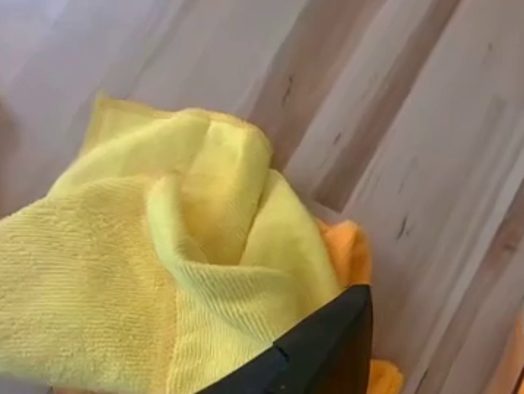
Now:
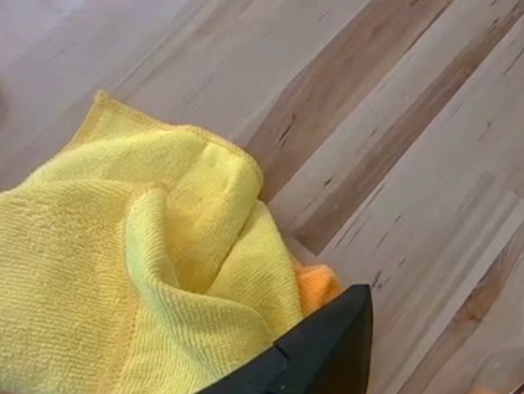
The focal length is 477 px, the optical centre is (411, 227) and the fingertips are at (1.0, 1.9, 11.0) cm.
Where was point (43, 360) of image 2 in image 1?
[100, 354]
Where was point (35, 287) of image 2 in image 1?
[78, 288]
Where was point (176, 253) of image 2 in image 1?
[201, 233]
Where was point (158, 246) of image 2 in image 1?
[179, 228]
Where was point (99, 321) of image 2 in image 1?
[143, 310]
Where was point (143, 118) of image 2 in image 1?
[144, 110]
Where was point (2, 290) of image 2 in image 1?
[48, 296]
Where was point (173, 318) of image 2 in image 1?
[207, 292]
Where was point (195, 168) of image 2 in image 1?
[204, 149]
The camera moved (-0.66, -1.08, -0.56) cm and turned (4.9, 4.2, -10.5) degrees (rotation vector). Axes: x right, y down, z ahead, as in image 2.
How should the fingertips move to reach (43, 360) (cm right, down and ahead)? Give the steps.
Match in image 1: (100, 354)
Lens distortion: small
Corrected for the turn = (100, 354) rotated by (-4.9, -4.2, 10.5) degrees = (16, 339)
Disparity in x = 16 - 43 = -27 px
Pixels from centre = 16 - 411 = -395 px
Depth = (focal length * move right - pixels from centre * move ahead) / disparity = (477 * (-0.66) - (-395) * (-0.56)) / (-27) = (-314.82 - 221.2) / (-27) = -536.02 / (-27) = 19.9 cm
Right of the camera ≈ -15.6 cm
Down from the camera ≈ 5.6 cm
From the fingertips = (right, down, depth) - fingertips = (-15.6, 5.6, 19.9) - (1.0, 1.9, 11.0) = (-16.6, 3.7, 8.9) cm
Between the fingers? no
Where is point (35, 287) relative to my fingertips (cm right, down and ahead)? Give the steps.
Match in image 1: (78, 288)
Lens distortion: small
Corrected for the turn = (78, 288) rotated by (-4.9, -4.2, 10.5) degrees = (10, 265)
Disparity in x = 10 - 35 = -25 px
Pixels from centre = 10 - 411 = -401 px
Depth = (focal length * move right - pixels from centre * move ahead) / disparity = (477 * (-0.66) - (-401) * (-0.56)) / (-25) = (-314.82 - 224.56) / (-25) = -539.38 / (-25) = 21.6 cm
Right of the camera ≈ -17.2 cm
Down from the camera ≈ 2.8 cm
From the fingertips = (right, down, depth) - fingertips = (-17.2, 2.8, 21.6) - (1.0, 1.9, 11.0) = (-18.2, 0.9, 10.6) cm
Between the fingers? no
